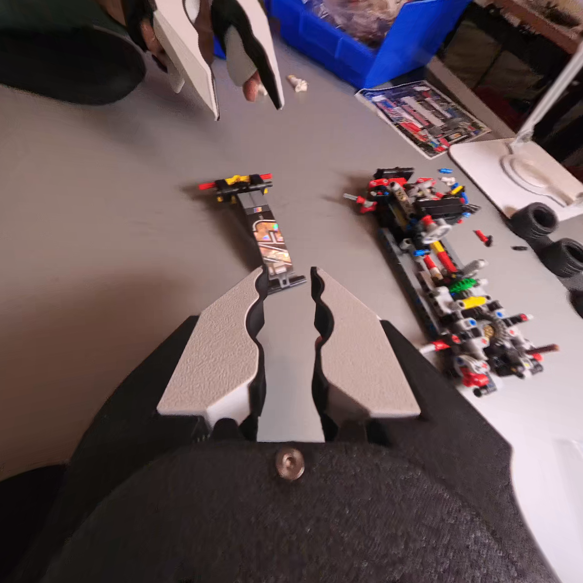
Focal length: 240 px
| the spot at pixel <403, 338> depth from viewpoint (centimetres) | 9 |
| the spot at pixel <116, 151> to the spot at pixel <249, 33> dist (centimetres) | 16 |
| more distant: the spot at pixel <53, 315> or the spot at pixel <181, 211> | spot at pixel <181, 211> |
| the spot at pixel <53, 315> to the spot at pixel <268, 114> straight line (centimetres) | 32 |
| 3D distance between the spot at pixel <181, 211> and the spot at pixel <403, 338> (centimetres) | 22 |
